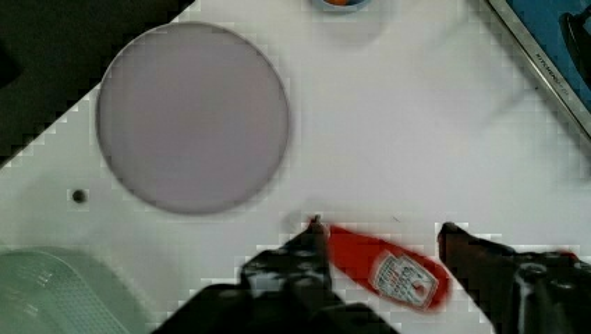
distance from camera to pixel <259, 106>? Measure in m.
Pixel <259, 106> sits about 0.55 m away.
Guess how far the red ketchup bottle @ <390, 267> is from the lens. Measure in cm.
The depth is 55 cm.
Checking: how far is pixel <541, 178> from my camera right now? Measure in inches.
Looks like 23 in.
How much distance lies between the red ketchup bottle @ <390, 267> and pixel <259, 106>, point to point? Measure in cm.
Just about 26 cm.
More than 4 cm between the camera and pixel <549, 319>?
Yes.
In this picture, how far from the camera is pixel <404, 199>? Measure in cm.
Looks like 59 cm.
